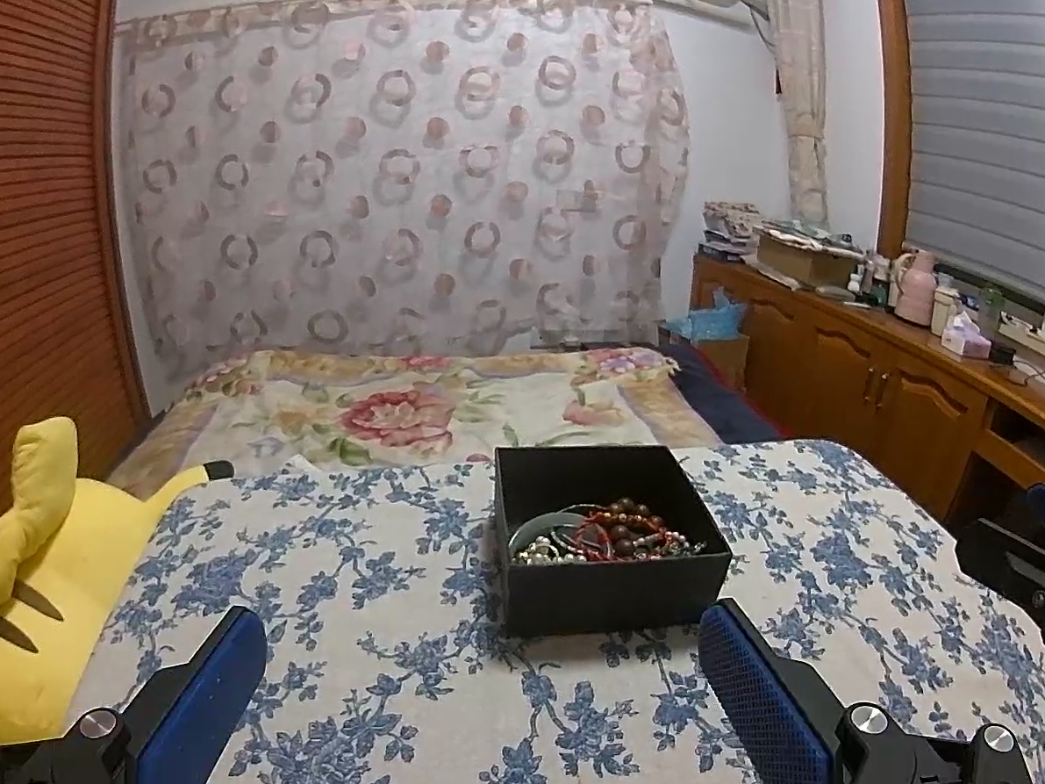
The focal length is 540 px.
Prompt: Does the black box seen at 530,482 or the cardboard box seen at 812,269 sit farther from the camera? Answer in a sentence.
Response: Of the black box seen at 530,482 and the cardboard box seen at 812,269, the one with the larger depth is the cardboard box.

